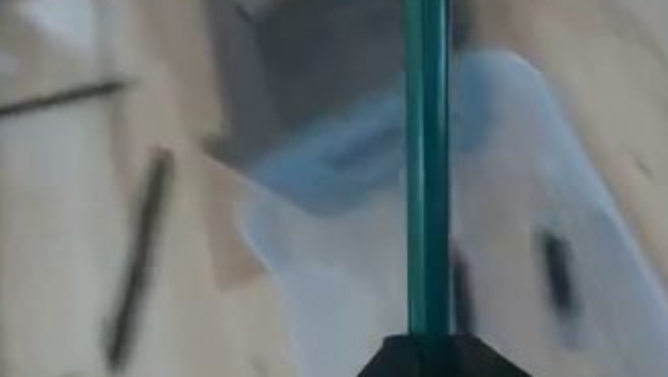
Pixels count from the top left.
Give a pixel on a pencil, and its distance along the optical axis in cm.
424,100, 10.0 cm
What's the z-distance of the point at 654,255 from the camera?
28.4 cm
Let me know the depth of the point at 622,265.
28.8 cm
